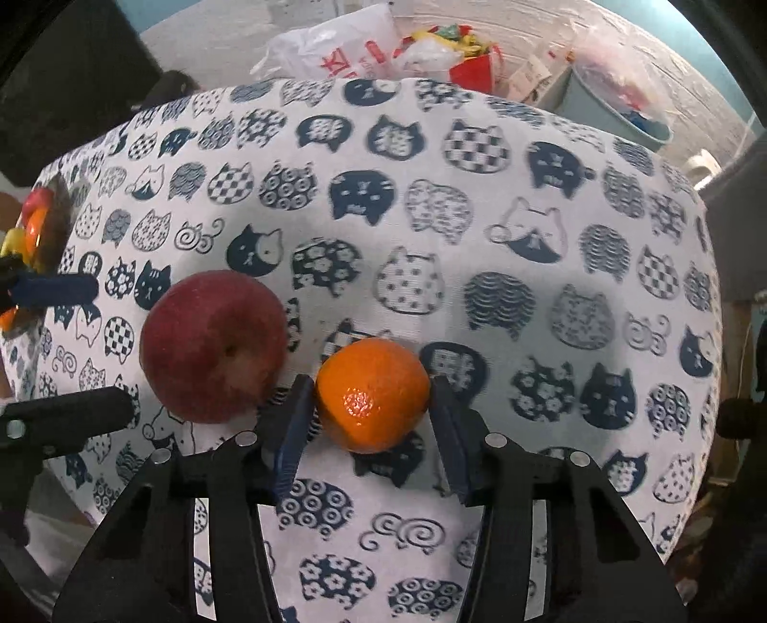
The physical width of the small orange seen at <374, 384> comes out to 4.3 cm.
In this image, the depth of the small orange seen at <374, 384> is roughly 10.0 cm.
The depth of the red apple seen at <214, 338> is 10.0 cm.
